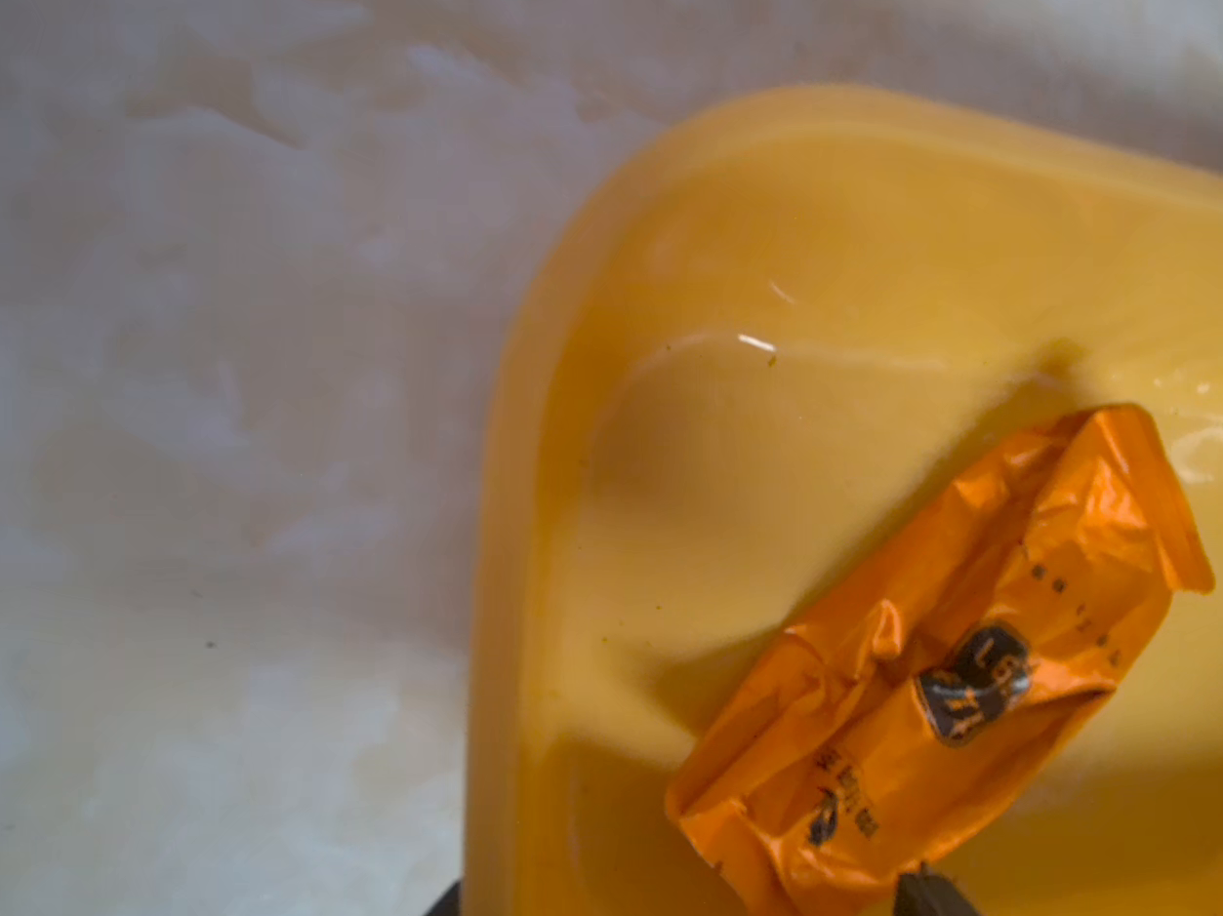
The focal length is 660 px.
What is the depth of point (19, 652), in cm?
11.7
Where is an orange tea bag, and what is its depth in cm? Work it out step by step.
Location: (936, 672)
Opposite edges: (719, 871), (1173, 475)
Apparent size = sqrt((1173 - 719)^2 + (871 - 475)^2) = 602 px
Physical size: about 12.7 cm
Distance from the camera = focal length * physical size / apparent size = 660 * 12.7 / 602 = 13.9 cm
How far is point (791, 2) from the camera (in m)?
0.151
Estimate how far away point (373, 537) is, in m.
0.132
